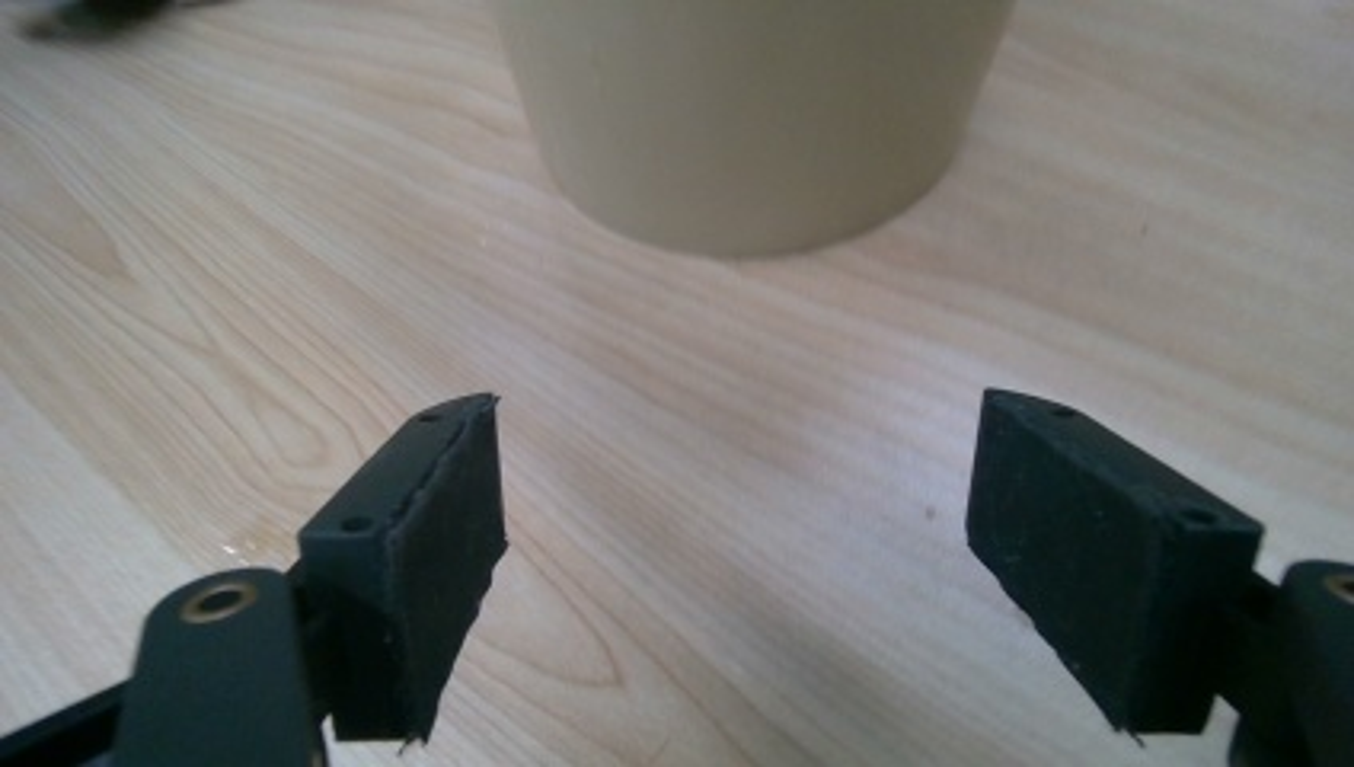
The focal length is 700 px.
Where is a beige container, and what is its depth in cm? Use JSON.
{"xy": [748, 119], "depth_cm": 15.1}
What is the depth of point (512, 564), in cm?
14.8
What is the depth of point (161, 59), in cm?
26.9
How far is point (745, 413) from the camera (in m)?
0.162
